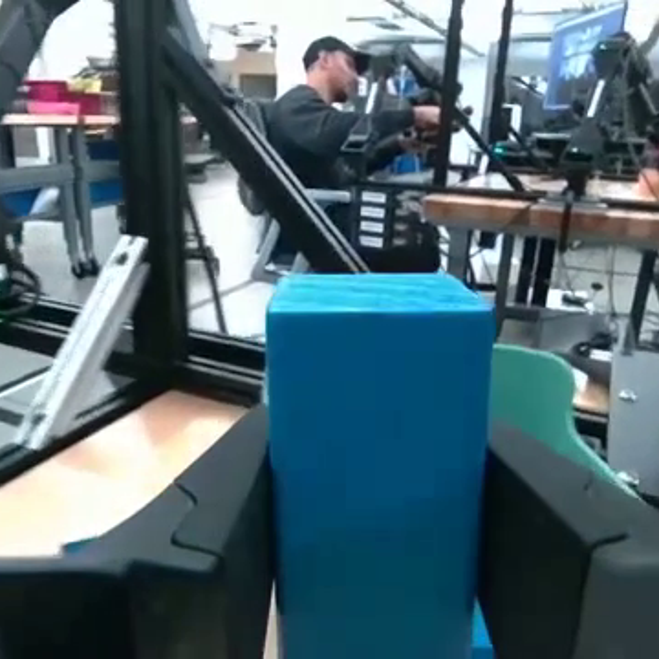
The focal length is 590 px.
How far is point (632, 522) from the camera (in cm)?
6.3
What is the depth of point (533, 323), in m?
2.501
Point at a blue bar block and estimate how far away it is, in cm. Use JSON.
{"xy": [379, 337], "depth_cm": 7.8}
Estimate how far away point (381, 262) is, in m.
1.772
